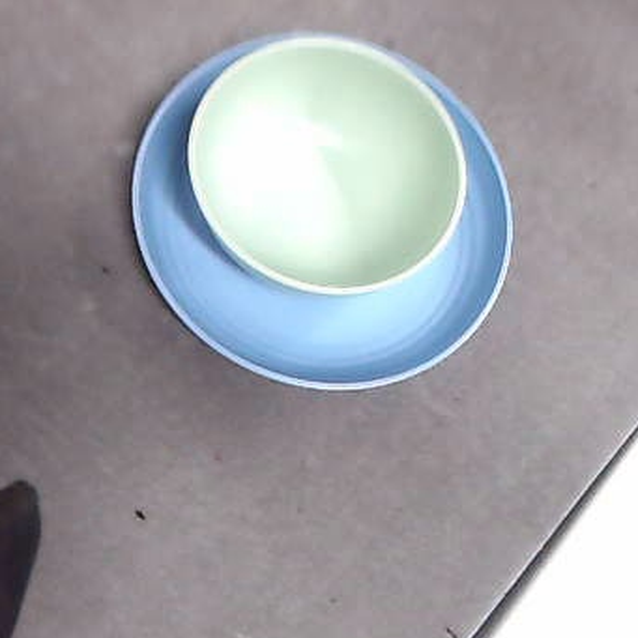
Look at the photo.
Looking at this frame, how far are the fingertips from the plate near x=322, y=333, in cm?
32.0

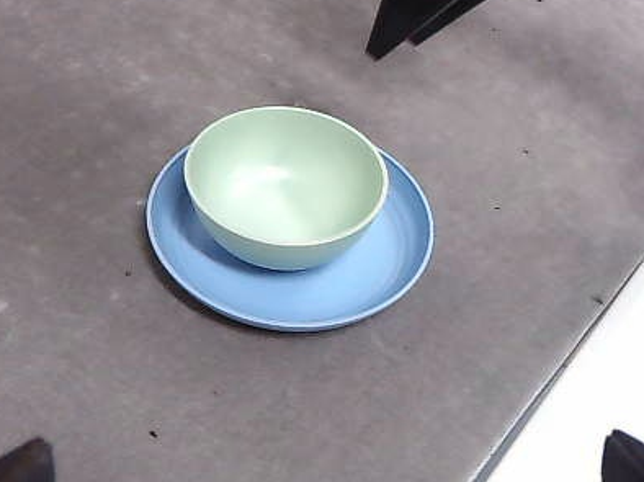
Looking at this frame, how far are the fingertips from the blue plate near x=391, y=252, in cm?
41.2

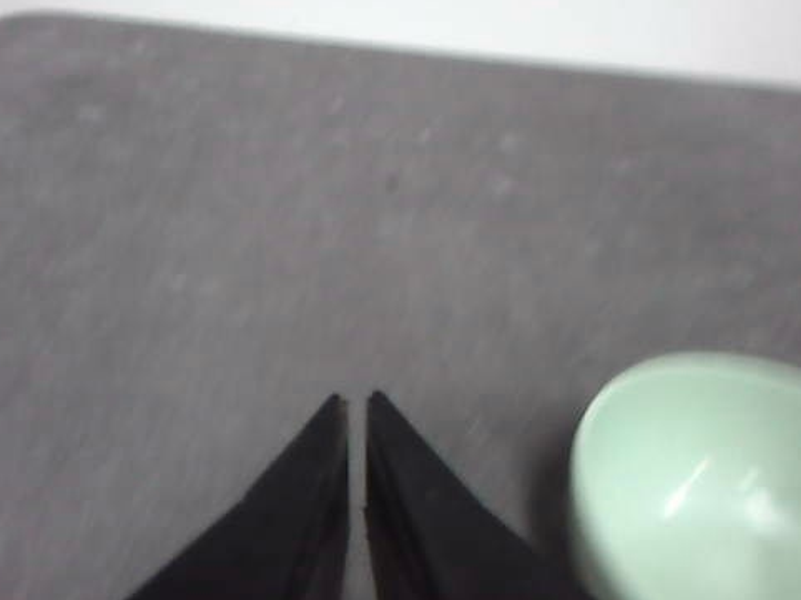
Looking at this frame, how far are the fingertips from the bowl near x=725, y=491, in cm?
21.6

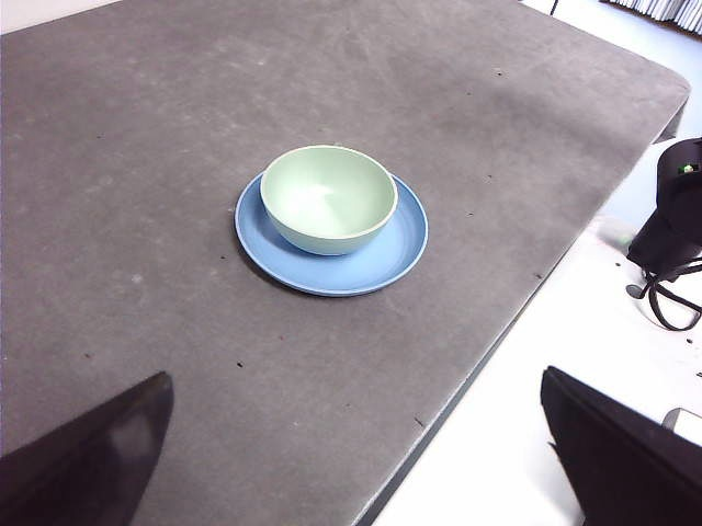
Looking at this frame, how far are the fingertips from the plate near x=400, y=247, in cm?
40.8

